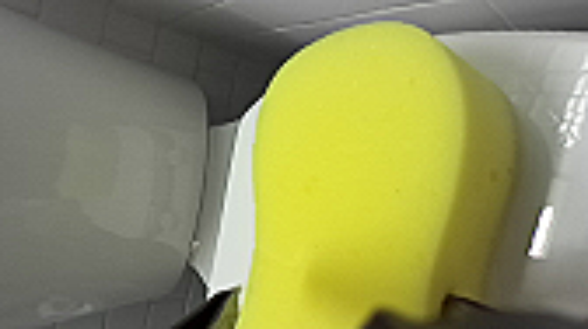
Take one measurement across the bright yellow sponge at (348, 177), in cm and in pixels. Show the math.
Actual size ~ 11.5 cm
Endpoints: (257, 169), (505, 192)
Size in pixels = sqrt((505 - 257)**2 + (192 - 169)**2) = 249 px
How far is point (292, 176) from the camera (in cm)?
15.3
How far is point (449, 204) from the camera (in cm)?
10.0
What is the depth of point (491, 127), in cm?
11.3
